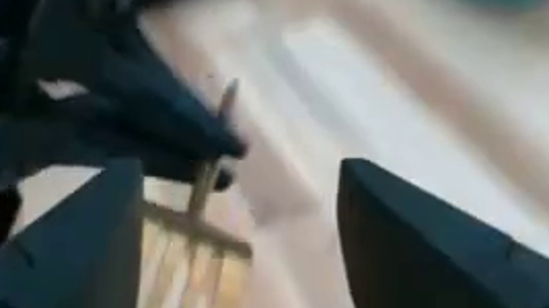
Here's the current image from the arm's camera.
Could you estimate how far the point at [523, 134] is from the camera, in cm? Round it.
42 centimetres
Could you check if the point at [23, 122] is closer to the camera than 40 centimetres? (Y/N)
Y
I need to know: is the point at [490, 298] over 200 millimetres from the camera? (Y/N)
N
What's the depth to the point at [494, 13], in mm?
520 millimetres
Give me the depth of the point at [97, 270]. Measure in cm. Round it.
8 centimetres
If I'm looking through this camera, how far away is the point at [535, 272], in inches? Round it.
3 inches
